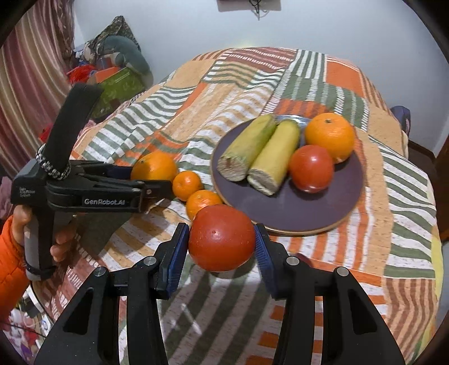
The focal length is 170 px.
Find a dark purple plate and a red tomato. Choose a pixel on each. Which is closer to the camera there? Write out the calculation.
Dark purple plate: at (292, 208), depth: about 16.5 cm
Red tomato: at (222, 237), depth: about 9.9 cm
Compare the depths: 9.9 < 16.5
Closer: red tomato
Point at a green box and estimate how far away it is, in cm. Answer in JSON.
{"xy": [118, 84], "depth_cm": 106.3}
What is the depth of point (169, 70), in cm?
120.9
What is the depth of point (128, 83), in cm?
115.7
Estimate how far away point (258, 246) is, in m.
0.101
